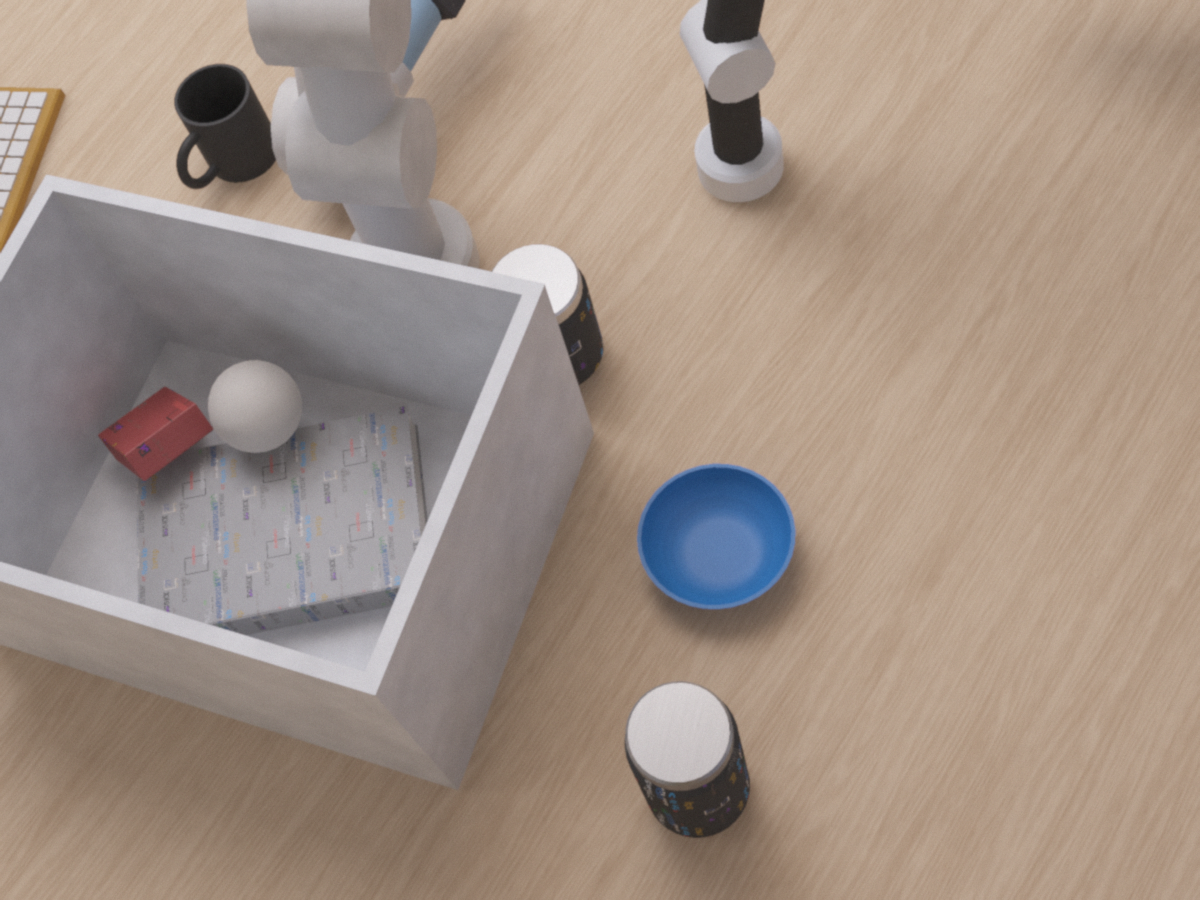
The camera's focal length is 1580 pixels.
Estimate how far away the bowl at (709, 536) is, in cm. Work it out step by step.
Physical size ≈ 11.6 cm
Opposite edges: (637, 536), (794, 536)
Apparent size = 794 − 637 = 157 px
Distance from the camera = focal length × physical size / apparent size = 1580 × 11.6 / 157 = 116.7 cm
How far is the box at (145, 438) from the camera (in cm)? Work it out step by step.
Physical size ≈ 7.3 cm
Opposite edges: (117, 460), (194, 403)
Apparent size = √((194 − 117)² + (460 − 403)²) = 96 px
Distance from the camera = focal length × physical size / apparent size = 1580 × 7.3 / 96 = 120.1 cm
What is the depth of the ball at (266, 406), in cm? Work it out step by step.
Physical size ≈ 7.0 cm
Opposite edges: (208, 406), (301, 406)
Apparent size = 301 − 208 = 93 px
Distance from the camera = focal length × physical size / apparent size = 1580 × 7.0 / 93 = 118.9 cm
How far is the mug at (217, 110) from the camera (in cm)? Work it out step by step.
Physical size ≈ 10.2 cm
Opposite edges: (211, 64), (228, 181)
Apparent size = √((228 − 211)² + (181 − 64)²) = 118 px
Distance from the camera = focal length × physical size / apparent size = 1580 × 10.2 / 118 = 136.6 cm
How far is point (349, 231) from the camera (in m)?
1.385
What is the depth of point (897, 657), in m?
1.140
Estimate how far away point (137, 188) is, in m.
1.443
